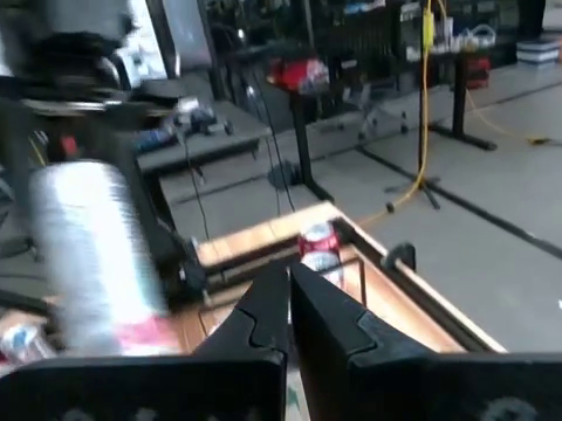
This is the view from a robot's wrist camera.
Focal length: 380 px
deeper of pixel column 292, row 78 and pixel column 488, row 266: Pixel column 292, row 78.
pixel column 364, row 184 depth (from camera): 2.82 metres.
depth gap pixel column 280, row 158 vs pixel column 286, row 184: 0.45 metres.
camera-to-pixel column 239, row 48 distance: 3.52 metres.
